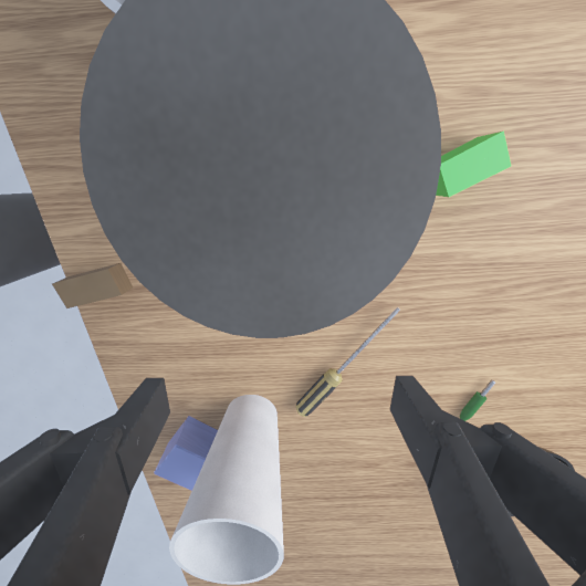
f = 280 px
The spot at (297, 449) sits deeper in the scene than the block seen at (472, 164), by 12.7 centimetres.
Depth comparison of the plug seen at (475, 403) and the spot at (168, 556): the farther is the spot at (168, 556).
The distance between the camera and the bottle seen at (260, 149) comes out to 2.3 centimetres.
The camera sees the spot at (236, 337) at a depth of 24.7 centimetres.
